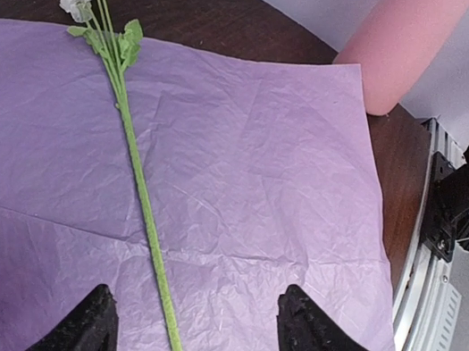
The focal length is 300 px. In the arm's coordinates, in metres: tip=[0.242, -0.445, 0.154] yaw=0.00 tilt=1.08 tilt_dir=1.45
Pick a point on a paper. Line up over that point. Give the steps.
Paper: pixel (20, 212)
Spot straight below the gripper: (155, 320)
Offset right in the image ≈ -0.121 m
Offset up in the image ≈ 0.072 m
Image right, in the arm's axes = (cos(yaw), sin(yaw)) = (cos(0.00), sin(0.00)) = (1.000, 0.000)
Image up, in the arm's axes = (-sin(yaw), cos(yaw)) = (0.000, 1.000)
Move = offset right × image right + offset up × image up = -0.121 × (1.000, 0.000) + 0.072 × (0.000, 1.000) = (-0.121, 0.072) m
Target = tip + move = (0.242, -0.445) + (-0.121, 0.072) = (0.121, -0.373) m
Length of the move = √((-0.121)² + 0.072²) = 0.141 m
Lined up before the move (within 0.02 m)? 0.141 ≥ 0.02, so no
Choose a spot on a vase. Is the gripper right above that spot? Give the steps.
Vase: pixel (406, 29)
Spot straight below the gripper: (155, 320)
Offset right in the image ≈ 0.267 m
Offset up in the image ≈ 0.283 m
Image right, in the arm's axes = (cos(yaw), sin(yaw)) = (cos(0.00), sin(0.00)) = (1.000, 0.000)
Image up, in the arm's axes = (-sin(yaw), cos(yaw)) = (0.000, 1.000)
Move = offset right × image right + offset up × image up = 0.267 × (1.000, 0.000) + 0.283 × (0.000, 1.000) = (0.267, 0.283) m
Target = tip + move = (0.242, -0.445) + (0.267, 0.283) = (0.509, -0.162) m
Length of the move = √(0.267² + 0.283²) = 0.389 m
Lined up (within 0.02 m)? 0.389 ≥ 0.02, so no
